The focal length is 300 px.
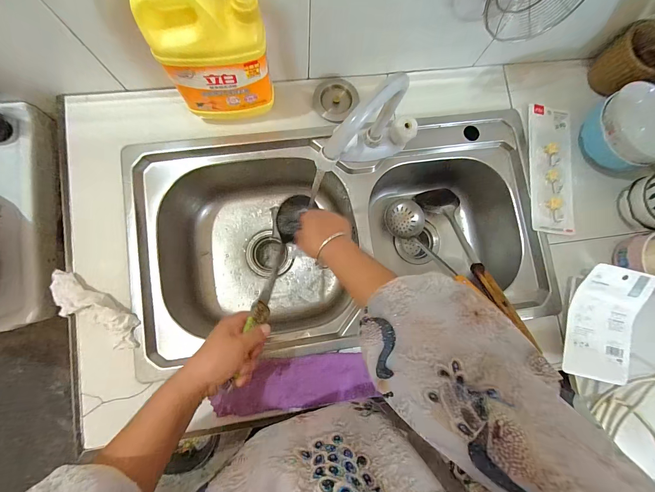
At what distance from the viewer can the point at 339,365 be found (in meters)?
0.509

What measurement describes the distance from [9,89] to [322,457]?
2.393 feet

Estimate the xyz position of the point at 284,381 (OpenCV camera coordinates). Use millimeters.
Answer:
(-70, 223, 495)

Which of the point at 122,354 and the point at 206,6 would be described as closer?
the point at 206,6

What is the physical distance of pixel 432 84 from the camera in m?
0.614

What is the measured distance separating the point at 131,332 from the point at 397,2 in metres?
0.749

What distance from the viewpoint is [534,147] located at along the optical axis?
1.899ft

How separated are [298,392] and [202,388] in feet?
0.666

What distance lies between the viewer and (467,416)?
23.4 cm

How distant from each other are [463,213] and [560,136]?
0.228 meters

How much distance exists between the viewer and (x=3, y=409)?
1190mm

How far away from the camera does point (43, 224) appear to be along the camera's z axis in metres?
0.533

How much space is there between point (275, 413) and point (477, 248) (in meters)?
0.549

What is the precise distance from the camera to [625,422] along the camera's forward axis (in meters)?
0.533

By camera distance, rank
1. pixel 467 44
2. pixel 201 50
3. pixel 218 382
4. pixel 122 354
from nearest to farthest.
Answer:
pixel 218 382 → pixel 201 50 → pixel 122 354 → pixel 467 44

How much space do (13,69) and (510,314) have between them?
0.928 meters

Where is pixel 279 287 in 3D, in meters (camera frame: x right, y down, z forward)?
(-0.111, 0.095, 0.691)

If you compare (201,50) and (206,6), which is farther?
(201,50)

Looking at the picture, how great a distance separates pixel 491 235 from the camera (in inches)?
25.83

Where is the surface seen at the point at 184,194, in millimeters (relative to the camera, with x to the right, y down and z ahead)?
(-276, -100, 582)

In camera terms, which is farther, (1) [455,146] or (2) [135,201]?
(1) [455,146]

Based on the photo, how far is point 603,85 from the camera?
0.577 m

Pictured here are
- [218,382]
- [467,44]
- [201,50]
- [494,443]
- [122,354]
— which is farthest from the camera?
[467,44]
